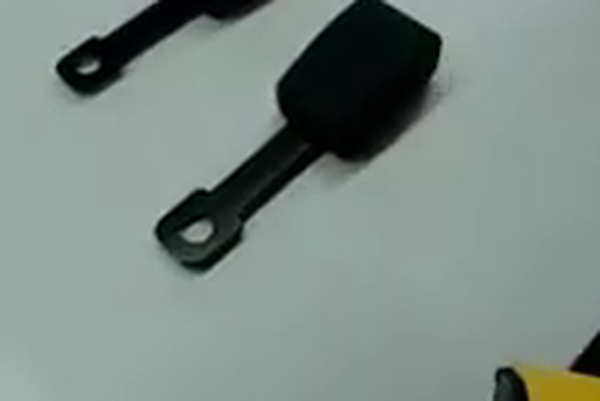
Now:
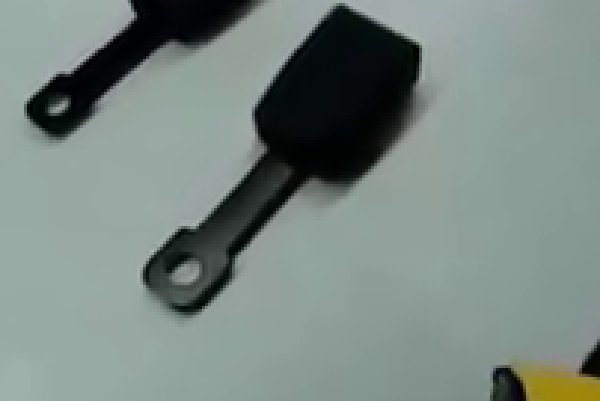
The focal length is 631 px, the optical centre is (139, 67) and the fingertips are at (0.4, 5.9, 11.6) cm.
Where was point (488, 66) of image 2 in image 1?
[507, 65]
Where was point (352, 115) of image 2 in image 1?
[371, 98]
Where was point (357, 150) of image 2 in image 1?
[374, 130]
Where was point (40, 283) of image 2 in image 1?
[54, 236]
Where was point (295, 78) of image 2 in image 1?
[318, 58]
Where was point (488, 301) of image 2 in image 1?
[491, 292]
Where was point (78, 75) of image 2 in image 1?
[111, 39]
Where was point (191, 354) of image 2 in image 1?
[197, 314]
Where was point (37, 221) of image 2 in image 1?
[56, 176]
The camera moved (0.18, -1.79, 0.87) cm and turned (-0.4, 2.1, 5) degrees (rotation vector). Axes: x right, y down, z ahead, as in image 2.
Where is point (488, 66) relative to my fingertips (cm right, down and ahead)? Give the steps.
Same point in image 1: (507, 65)
Lens distortion: too large to triangulate
Depth ≈ 28.3 cm
Right of the camera ≈ 17.6 cm
Down from the camera ≈ 0.0 cm
Offset = (right, down, depth) - fingertips = (17.6, 0.0, 28.3) - (0.4, 5.9, 11.6) = (17.2, -5.9, 16.7) cm
Between the fingers? no
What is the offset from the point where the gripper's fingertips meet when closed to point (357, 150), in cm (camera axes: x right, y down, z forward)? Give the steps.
Same point in image 1: (374, 130)
Lens distortion: large, but it has little effect on this depth
With the camera's turn undone = (374, 130) rotated by (0.4, -2.1, -5) degrees = (352, 105)
Shift in y = 105 - 150 = -45 px
Pixels from centre = 105 - 67 = 38 px
Depth = (focal length · move down - pixels from centre · move ahead) / shift = (631 · (-1.79) - 38 · 0.87) / (-45) = (-1129.49 - 33.06) / (-45) = -1162.55 / (-45) = 25.8 cm
Right of the camera ≈ 9.4 cm
Down from the camera ≈ 3.5 cm
Offset = (right, down, depth) - fingertips = (9.4, 3.5, 25.8) - (0.4, 5.9, 11.6) = (9.0, -2.4, 14.2) cm
Between the fingers? no
